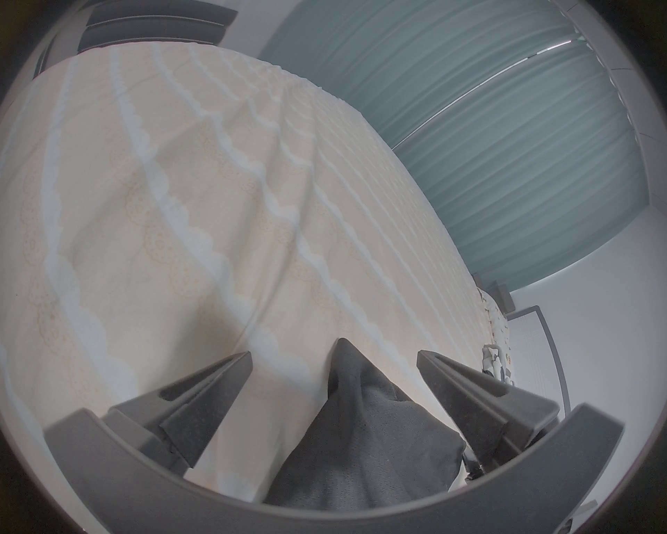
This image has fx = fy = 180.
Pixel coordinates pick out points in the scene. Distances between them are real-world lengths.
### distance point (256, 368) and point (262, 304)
3.7 centimeters

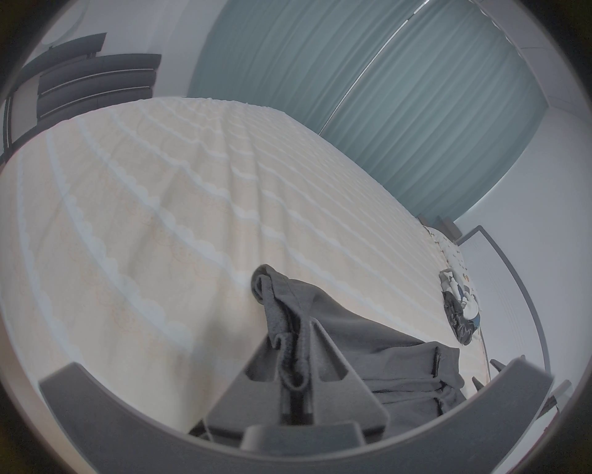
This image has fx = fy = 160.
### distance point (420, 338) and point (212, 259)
40.4 centimeters

